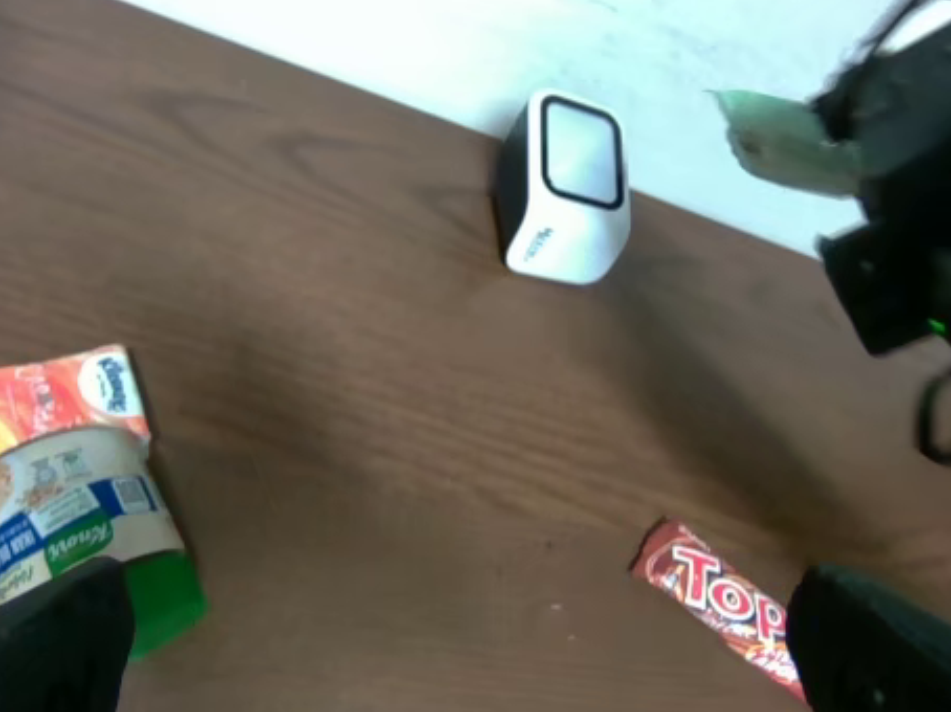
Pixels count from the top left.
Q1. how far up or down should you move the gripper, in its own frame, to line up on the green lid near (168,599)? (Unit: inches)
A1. You'd move 4.9 inches down.

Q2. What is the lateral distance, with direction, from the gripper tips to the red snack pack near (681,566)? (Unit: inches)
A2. Close to 5.4 inches right.

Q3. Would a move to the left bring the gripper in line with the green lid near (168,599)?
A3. yes

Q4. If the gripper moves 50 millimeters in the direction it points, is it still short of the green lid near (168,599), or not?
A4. yes

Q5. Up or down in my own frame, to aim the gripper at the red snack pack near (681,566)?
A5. Move the gripper down.

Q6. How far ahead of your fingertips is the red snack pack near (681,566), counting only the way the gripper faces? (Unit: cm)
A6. 24.5 centimeters.

